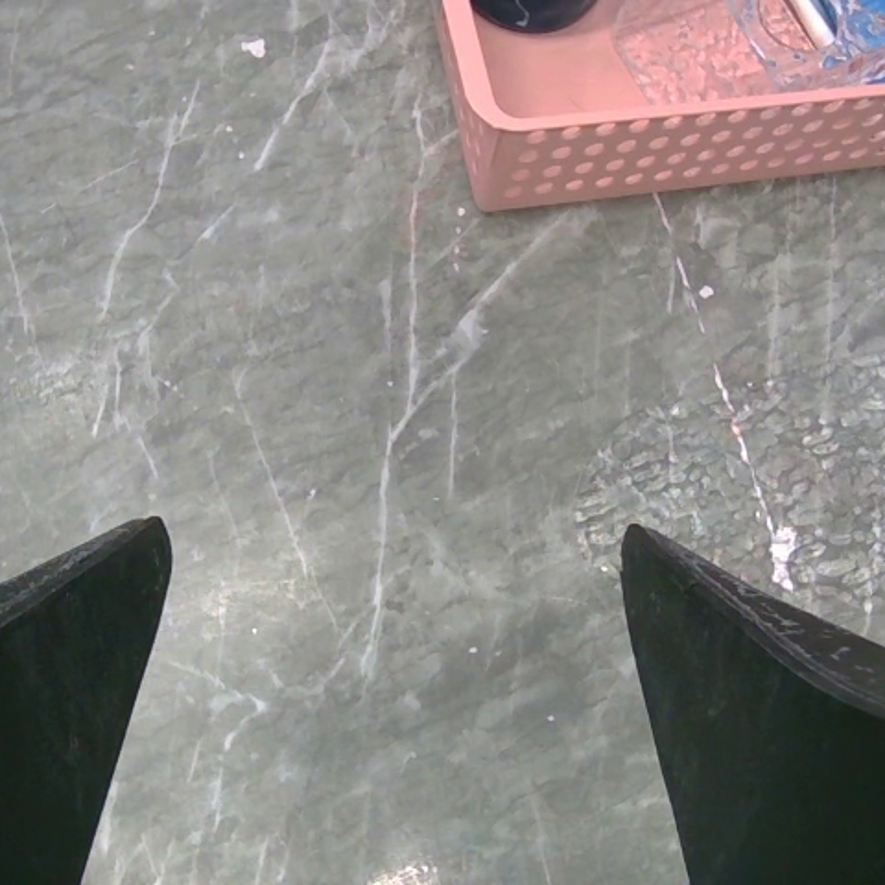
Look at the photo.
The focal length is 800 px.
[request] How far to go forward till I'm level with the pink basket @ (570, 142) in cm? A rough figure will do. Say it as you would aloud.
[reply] twenty-three centimetres
